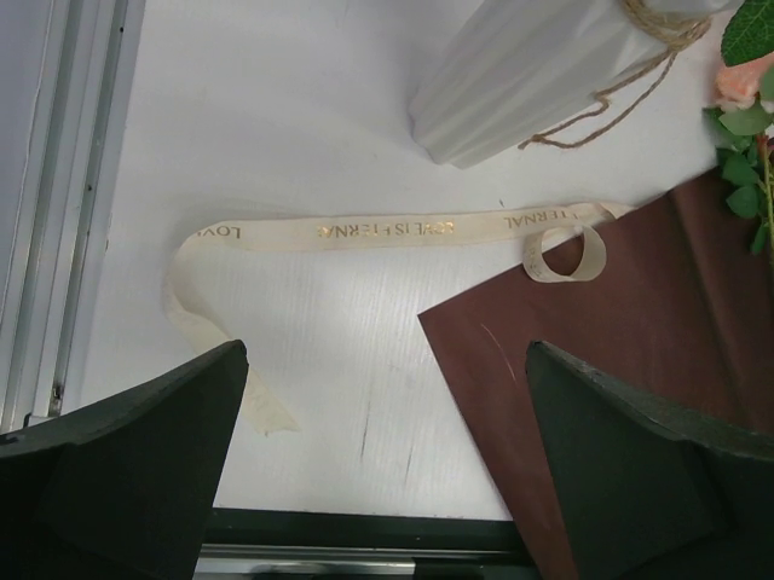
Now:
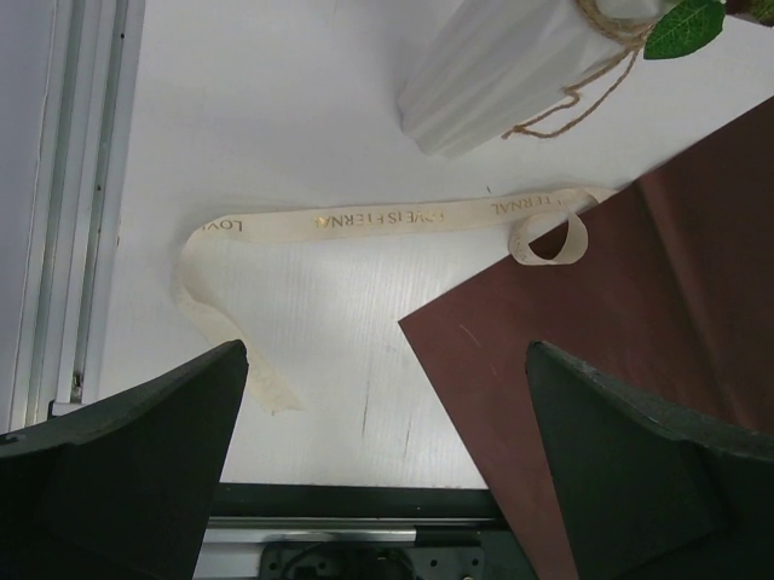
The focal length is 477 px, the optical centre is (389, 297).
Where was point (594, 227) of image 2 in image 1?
[612, 243]
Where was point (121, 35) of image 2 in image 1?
[120, 29]
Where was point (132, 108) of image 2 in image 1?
[128, 104]
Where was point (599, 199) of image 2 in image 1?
[616, 215]
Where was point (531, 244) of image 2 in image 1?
[546, 258]
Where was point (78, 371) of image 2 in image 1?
[58, 382]
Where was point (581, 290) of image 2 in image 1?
[596, 311]
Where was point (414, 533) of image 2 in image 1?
[412, 566]
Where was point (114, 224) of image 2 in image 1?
[103, 226]
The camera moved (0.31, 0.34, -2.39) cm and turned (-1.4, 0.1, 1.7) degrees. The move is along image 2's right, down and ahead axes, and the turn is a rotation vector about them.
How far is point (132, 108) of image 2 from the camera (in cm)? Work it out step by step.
Same point in image 1: (128, 104)
Lens distortion: small
Corrected for the turn = (128, 104) rotated by (1.4, -0.1, -1.7) degrees = (118, 98)
Disparity in x = 118 - 132 = -14 px
Pixels from centre = 118 - 389 = -271 px
Depth = (focal length · move right - pixels from centre · move ahead) / disparity = (477 · 0.31 - (-271) · (-2.39)) / (-14) = (147.87 - 647.69) / (-14) = -499.82 / (-14) = 35.7 cm
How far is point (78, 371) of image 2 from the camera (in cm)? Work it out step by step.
Same point in image 1: (58, 382)
Lens distortion: small
Corrected for the turn = (58, 382) rotated by (1.4, -0.1, -1.7) degrees = (61, 380)
Disparity in x = 61 - 78 = -17 px
Pixels from centre = 61 - 389 = -328 px
Depth = (focal length · move right - pixels from centre · move ahead) / disparity = (477 · 0.31 - (-328) · (-2.39)) / (-17) = (147.87 - 783.92) / (-17) = -636.05 / (-17) = 37.4 cm
